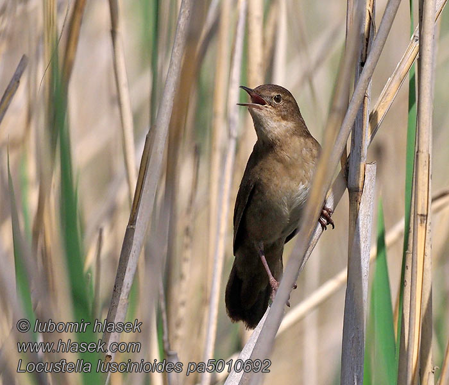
Operator: Looking at the picture, what's the actual width of the bird located at (269, 201)?
a) 2.0 in b) 0.9 in c) 1.4 in
Robot: a)
Operator: Figure out the length of the bird located at (269, 201).
a) 5.1 in b) 8.0 in
Robot: a)
Operator: Guess how far the bird located at (269, 201) is from the lens.
a) 1.8 in b) 18.7 in c) 8.5 in d) 3.9 in
Robot: b)
